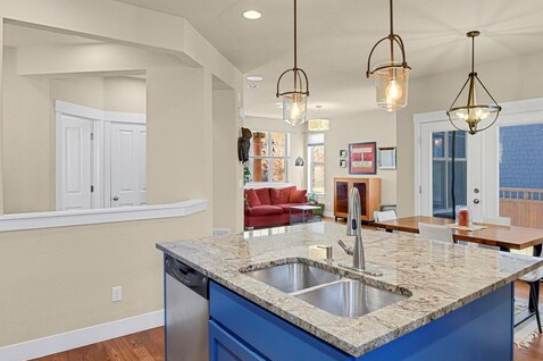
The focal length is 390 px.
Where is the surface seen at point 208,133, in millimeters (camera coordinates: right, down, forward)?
(-619, -473, 3904)

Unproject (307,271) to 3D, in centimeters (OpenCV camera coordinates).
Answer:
(19, 47, 199)

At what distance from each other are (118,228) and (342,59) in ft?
10.5

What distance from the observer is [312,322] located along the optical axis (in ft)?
3.92

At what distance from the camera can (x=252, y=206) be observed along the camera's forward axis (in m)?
8.64

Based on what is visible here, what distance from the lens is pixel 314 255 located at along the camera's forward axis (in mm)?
2011

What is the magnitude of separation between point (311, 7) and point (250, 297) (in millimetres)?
2569

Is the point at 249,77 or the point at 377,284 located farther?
the point at 249,77

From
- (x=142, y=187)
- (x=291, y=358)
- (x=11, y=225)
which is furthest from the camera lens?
(x=142, y=187)

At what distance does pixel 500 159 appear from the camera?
186 inches

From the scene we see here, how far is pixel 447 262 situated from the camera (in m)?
1.84

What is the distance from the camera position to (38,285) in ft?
9.63

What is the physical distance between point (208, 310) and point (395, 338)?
40.6 inches

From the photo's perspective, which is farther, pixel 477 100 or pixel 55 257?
pixel 477 100

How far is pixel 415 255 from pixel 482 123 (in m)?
3.66

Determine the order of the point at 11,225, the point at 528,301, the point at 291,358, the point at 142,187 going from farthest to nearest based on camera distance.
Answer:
the point at 142,187, the point at 528,301, the point at 11,225, the point at 291,358

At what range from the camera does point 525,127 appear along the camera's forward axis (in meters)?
4.48

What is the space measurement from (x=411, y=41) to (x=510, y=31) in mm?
943

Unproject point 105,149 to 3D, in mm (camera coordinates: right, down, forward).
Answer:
(-2120, -408, 5142)

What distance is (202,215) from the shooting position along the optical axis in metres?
3.82

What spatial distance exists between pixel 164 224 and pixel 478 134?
13.4 feet

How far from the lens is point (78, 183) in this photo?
4.94 metres

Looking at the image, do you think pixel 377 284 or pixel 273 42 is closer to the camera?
pixel 377 284
